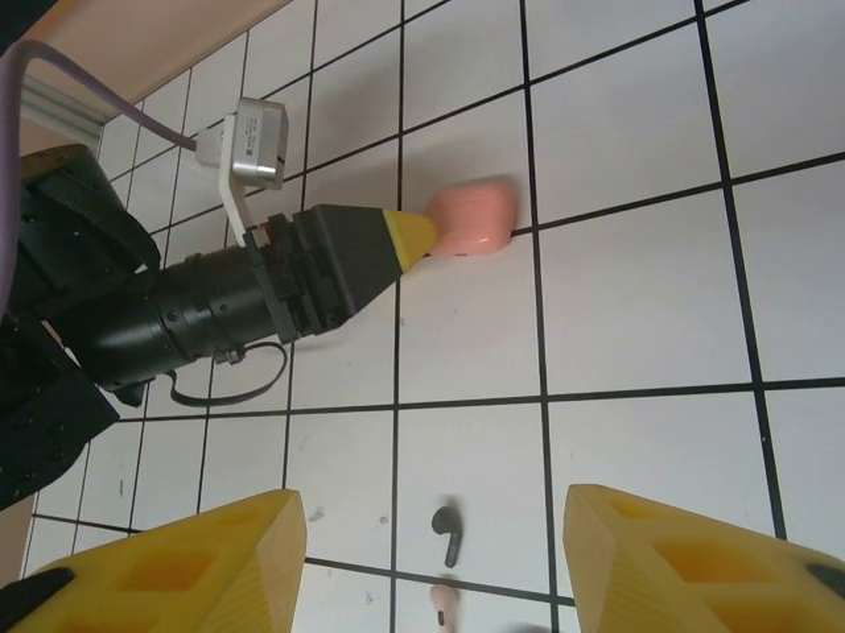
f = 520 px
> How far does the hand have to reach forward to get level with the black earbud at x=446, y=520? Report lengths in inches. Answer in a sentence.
The approach depth from the fingertips to the black earbud at x=446, y=520 is about 5.7 inches.
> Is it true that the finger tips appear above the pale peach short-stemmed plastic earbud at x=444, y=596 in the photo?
Yes.
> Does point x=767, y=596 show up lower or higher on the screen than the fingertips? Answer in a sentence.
In the 2D image, point x=767, y=596 appears lower than the fingertips.
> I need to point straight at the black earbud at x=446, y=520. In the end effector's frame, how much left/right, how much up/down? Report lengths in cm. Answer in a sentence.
Move the gripper 1.1 centimetres to the right and 15.9 centimetres down.
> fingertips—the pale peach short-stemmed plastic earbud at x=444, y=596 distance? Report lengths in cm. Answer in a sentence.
The straight-line distance between the gripper tips and the pale peach short-stemmed plastic earbud at x=444, y=596 is 22.3 centimetres.
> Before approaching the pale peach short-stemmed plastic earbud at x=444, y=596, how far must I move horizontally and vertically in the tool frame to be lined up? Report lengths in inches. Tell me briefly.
Move 0.4 inches to the right and 7.4 inches down.
